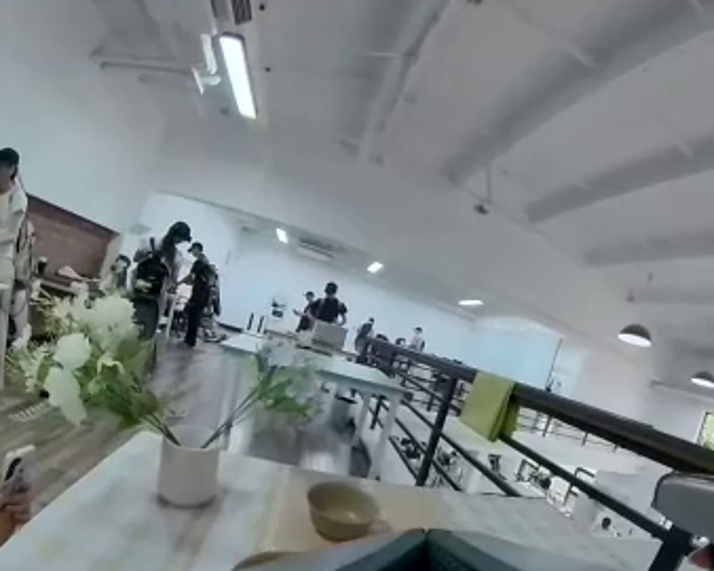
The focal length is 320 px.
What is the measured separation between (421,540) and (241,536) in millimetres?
371

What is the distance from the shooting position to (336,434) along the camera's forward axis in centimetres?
283.3

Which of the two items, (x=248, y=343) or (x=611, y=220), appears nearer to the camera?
(x=248, y=343)

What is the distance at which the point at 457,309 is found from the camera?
204.08 inches

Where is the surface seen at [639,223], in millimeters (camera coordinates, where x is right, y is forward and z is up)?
(3502, 3251, 1046)

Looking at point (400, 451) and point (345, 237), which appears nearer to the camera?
point (400, 451)

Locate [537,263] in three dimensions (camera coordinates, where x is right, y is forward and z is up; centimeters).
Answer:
(267.0, 441.8, 44.9)

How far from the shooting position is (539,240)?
4432mm

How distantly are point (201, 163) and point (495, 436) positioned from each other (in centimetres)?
465.2

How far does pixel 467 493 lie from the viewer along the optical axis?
0.590 m

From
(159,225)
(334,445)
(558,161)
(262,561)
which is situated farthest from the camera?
(159,225)

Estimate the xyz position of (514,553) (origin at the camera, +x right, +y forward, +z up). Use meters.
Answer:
(0.046, 0.066, -0.080)

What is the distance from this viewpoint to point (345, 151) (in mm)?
4367

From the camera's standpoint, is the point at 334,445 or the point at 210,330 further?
the point at 210,330

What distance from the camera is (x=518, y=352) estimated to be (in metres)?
4.860

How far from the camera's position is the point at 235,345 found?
6.233 feet

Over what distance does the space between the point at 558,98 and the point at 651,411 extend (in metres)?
5.589

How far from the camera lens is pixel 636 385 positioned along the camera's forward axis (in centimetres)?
417.7

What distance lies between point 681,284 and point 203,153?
723.1cm

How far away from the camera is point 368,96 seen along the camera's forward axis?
342.1 centimetres

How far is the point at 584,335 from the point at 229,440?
519.9cm

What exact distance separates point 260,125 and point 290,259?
2.023m

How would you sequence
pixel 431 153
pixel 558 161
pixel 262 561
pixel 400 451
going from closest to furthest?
pixel 262 561 → pixel 400 451 → pixel 558 161 → pixel 431 153
